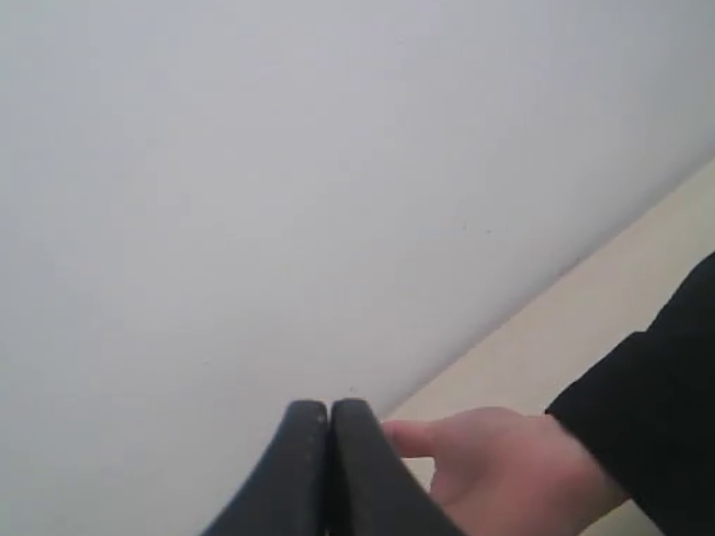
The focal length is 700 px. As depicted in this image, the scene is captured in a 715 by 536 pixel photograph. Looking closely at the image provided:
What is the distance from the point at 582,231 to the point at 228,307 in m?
0.358

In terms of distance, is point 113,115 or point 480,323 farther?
point 480,323

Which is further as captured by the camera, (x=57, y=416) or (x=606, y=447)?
(x=57, y=416)

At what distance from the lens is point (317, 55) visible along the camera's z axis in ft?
2.046

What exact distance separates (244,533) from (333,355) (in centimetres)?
64.6

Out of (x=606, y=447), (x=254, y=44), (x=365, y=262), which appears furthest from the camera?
(x=365, y=262)

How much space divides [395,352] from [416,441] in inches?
14.49

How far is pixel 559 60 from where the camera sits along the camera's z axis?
2.123 feet

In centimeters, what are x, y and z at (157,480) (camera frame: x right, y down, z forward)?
(-21.4, 22.8, 74.7)

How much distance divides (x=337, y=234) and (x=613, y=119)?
28.0 cm

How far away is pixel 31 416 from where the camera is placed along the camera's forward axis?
2.330 ft

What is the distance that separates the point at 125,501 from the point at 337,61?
0.511m

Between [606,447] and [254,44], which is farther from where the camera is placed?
[254,44]

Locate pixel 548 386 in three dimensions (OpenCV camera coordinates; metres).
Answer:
(0.151, 0.094, 0.563)

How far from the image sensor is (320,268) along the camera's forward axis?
688 millimetres

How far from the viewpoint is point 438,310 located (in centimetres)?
71.3

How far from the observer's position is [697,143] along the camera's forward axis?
685 millimetres

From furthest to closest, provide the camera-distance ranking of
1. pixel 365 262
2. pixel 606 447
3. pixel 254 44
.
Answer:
pixel 365 262
pixel 254 44
pixel 606 447

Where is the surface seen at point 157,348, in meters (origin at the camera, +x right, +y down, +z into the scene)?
(-0.202, 0.082, 0.699)

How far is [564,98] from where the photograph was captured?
2.161ft

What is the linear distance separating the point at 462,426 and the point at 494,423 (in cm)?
1.7

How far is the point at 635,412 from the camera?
296 mm

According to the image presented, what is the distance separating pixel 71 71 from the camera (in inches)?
23.82
